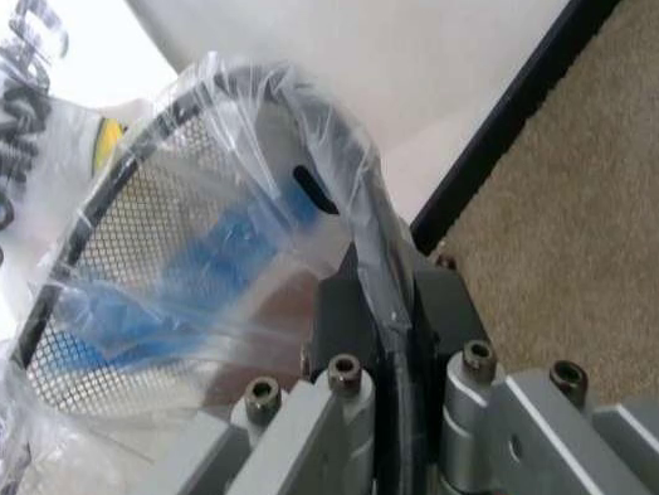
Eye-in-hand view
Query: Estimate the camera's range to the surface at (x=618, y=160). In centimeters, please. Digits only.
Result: 40.7
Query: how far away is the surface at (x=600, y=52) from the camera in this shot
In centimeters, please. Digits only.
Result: 44.8
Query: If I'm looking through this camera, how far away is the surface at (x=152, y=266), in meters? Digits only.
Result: 0.210
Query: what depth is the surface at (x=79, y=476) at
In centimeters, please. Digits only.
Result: 19.2
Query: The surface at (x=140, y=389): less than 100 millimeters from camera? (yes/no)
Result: No
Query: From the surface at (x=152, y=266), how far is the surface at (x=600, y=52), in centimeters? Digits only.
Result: 48.8
